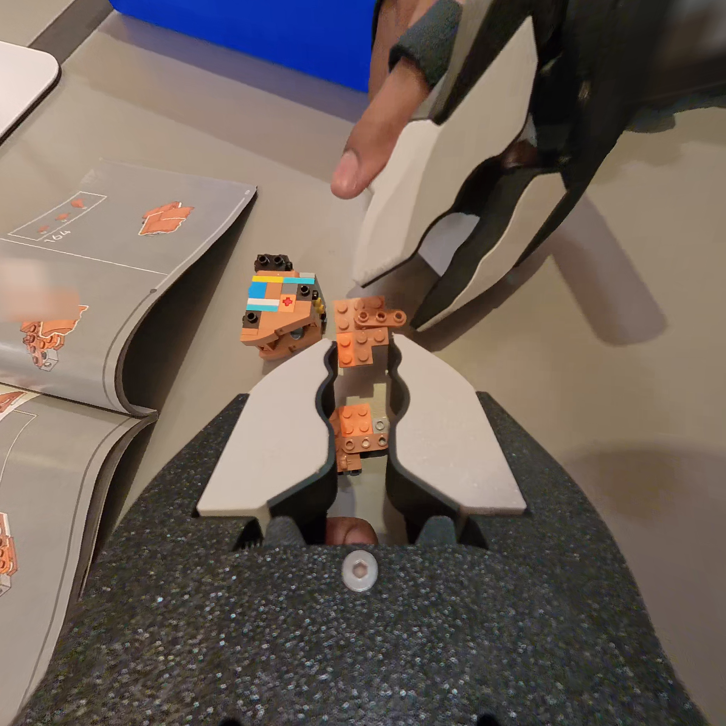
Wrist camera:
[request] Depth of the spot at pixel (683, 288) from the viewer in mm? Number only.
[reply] 178
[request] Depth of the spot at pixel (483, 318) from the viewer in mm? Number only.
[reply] 179
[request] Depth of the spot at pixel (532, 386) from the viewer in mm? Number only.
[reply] 166
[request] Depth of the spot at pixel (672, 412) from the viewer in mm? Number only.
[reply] 158
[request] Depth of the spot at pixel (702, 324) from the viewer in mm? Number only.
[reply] 171
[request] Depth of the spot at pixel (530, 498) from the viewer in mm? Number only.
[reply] 65
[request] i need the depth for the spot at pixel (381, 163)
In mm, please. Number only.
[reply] 115
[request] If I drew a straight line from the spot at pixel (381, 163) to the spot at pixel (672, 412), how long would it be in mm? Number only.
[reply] 189
